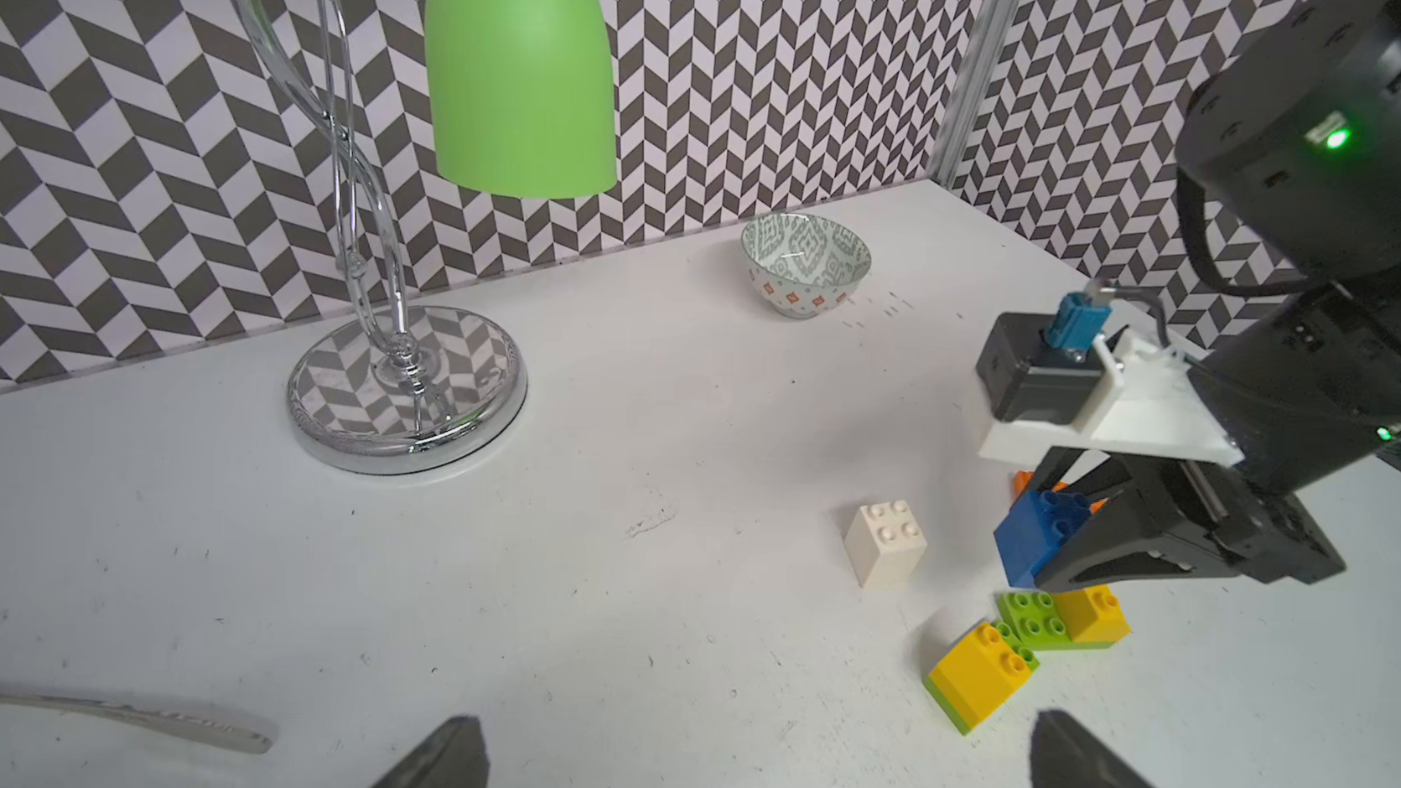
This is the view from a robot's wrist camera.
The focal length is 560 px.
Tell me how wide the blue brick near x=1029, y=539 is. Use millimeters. 32
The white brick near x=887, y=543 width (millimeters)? 46
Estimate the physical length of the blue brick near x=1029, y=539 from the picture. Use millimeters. 50
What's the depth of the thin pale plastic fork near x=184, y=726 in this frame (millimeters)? 241
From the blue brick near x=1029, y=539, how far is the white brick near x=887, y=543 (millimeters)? 71
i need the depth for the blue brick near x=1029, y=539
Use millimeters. 288
